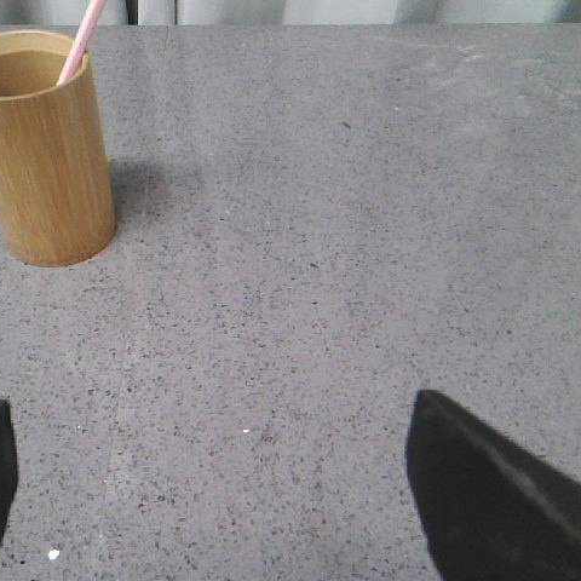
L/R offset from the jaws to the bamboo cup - left by 10.2cm
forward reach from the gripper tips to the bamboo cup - 23.7cm
